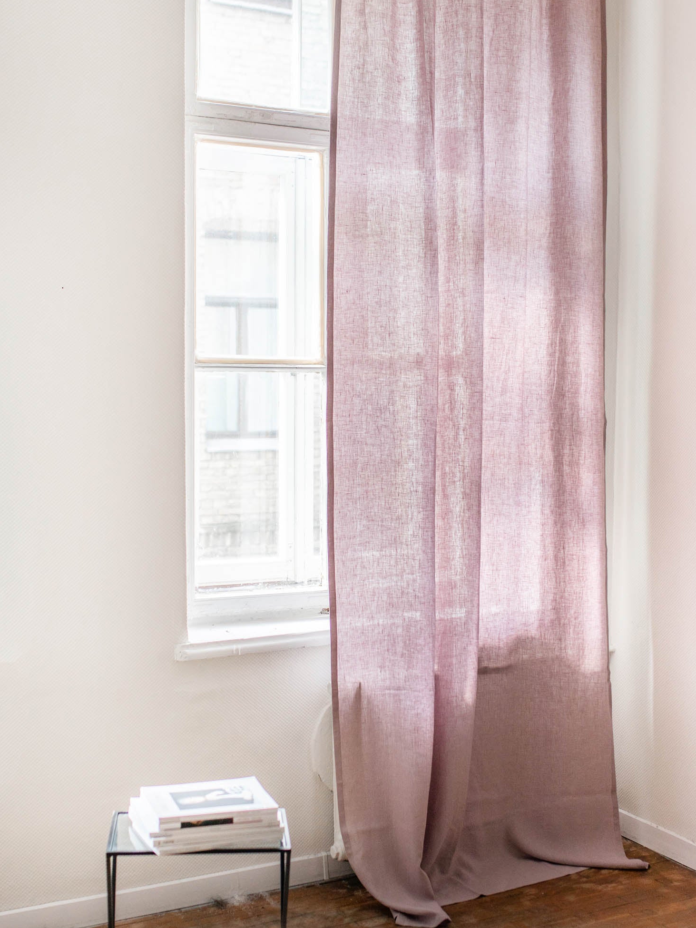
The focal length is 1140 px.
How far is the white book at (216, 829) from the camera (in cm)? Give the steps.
Endpoints: (131, 824), (283, 834)
True span ~ 28.5 cm
Span in the image = sqrt((283 - 131)**2 + (834 - 824)**2) = 152 px
Distance from the camera = focal length * true span / span in the image = 1140 * 28.5 / 152 = 213.8 cm
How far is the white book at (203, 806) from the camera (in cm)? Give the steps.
Endpoints: (129, 814), (274, 799)
True span ~ 27.6 cm
Span in the image = sqrt((274 - 129)**2 + (814 - 799)**2) = 146 px
Distance from the camera = focal length * true span / span in the image = 1140 * 27.6 / 146 = 215.5 cm
